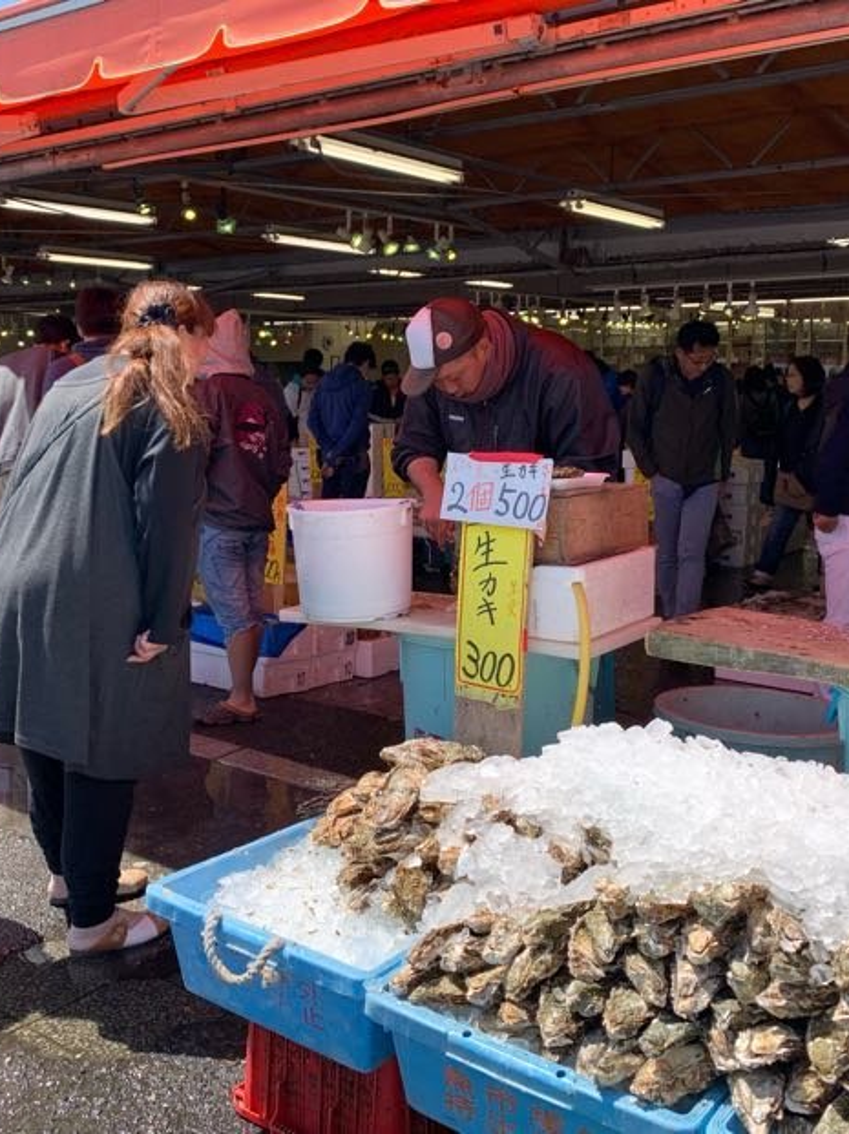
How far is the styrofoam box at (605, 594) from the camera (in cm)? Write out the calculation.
Endpoints: (529, 608), (655, 586)
Physical size ≈ 37.0 cm
Apparent size = √((655 - 529)² + (608 - 586)²) = 128 px
Focal length ≈ 1060 px
Distance = focal length · physical size / apparent size = 1060 · 37.0 / 128 = 306.4 cm
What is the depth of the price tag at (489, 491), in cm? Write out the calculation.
Endpoints: (442, 496), (550, 496)
Physical size ≈ 30.5 cm
Apparent size = 550 - 442 = 108 px
Distance = focal length · physical size / apparent size = 1060 · 30.5 / 108 = 299.4 cm
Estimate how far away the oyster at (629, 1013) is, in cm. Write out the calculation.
Endpoints: (624, 986), (624, 1040)
Physical size ≈ 9.0 cm
Apparent size = 1040 - 986 = 54 px
Distance = focal length · physical size / apparent size = 1060 · 9.0 / 54 = 176.7 cm
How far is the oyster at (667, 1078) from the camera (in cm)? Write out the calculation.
Endpoints: (633, 1078), (715, 1078)
Physical size ≈ 13.3 cm
Apparent size = 715 - 633 = 82 px
Distance = focal length · physical size / apparent size = 1060 · 13.3 / 82 = 171.9 cm
